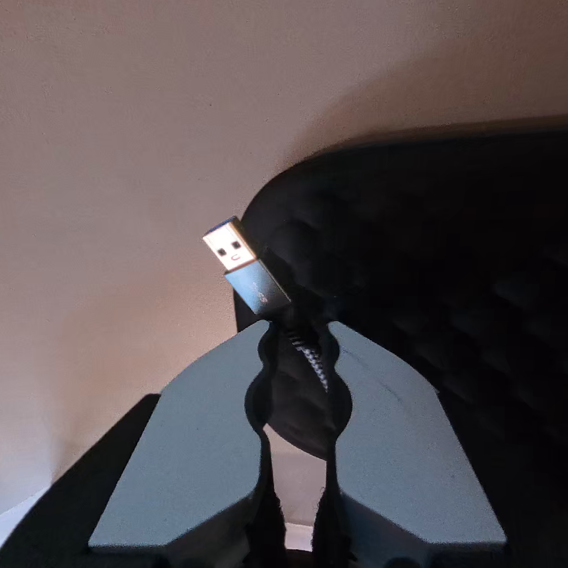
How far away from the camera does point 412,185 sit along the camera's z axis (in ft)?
0.414

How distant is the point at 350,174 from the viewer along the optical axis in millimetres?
134

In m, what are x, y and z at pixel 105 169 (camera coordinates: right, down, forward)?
(-0.080, -0.049, 0.198)

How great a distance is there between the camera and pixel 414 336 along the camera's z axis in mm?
134

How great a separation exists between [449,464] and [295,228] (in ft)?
0.314

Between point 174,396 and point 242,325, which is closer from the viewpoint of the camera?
point 174,396

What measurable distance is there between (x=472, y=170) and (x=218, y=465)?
10.5 centimetres

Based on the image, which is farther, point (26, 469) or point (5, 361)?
point (26, 469)

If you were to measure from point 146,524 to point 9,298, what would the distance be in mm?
241

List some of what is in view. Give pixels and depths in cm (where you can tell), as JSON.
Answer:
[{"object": "braided usb cable", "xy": [310, 357]}, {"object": "grey usb plug", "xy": [246, 267], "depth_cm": 13.0}]

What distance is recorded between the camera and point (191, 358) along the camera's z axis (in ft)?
0.671

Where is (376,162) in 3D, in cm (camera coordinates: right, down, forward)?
(2.9, -3.6, 13.2)

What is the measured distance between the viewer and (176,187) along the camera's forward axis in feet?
0.605

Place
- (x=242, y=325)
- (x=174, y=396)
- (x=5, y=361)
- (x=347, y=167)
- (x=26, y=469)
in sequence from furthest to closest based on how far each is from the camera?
(x=26, y=469), (x=5, y=361), (x=242, y=325), (x=347, y=167), (x=174, y=396)

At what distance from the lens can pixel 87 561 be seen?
0.056 metres

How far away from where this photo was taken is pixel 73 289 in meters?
0.227

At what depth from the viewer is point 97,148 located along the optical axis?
0.647 feet

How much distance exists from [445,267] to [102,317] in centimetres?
18.1
